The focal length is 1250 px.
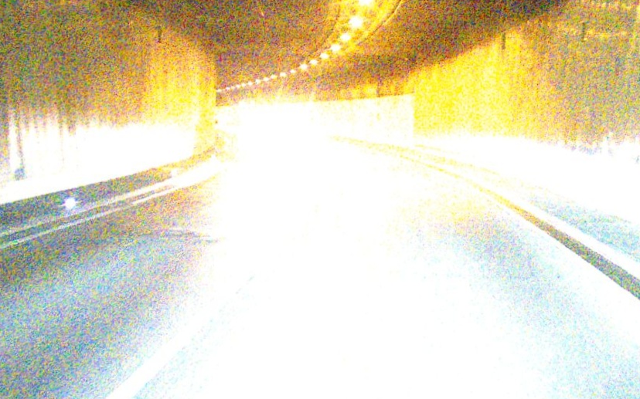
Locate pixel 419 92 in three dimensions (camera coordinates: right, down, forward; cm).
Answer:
(467, -482, 5856)

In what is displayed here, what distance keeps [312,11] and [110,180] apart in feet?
42.6

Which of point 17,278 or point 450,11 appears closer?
point 17,278

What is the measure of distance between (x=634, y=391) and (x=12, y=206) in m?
14.2

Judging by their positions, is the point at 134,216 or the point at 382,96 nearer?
the point at 134,216

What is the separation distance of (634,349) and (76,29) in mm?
17149

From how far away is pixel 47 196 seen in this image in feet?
71.8

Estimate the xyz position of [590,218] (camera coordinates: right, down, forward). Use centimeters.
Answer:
(426, 30, 1945)

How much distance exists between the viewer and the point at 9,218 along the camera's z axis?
691 inches

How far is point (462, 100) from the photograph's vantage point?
44.7m

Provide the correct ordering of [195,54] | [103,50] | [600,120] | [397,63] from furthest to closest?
[397,63] > [195,54] > [103,50] > [600,120]

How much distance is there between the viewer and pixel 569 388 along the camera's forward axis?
736 cm

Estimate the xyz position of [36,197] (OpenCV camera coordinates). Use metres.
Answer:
(-4.69, -0.04, 21.69)

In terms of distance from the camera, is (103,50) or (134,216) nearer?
(134,216)

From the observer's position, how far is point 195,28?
43215 millimetres

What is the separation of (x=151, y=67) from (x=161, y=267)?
19788 millimetres

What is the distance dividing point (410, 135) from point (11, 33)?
43.4m

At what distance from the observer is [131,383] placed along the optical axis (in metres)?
7.53

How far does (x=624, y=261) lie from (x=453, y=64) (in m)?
34.7

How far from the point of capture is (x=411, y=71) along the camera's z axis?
62.1m

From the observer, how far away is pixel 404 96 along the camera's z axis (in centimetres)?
6427

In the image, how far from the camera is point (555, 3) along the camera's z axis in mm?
26495

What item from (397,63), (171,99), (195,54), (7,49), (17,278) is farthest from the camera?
(397,63)
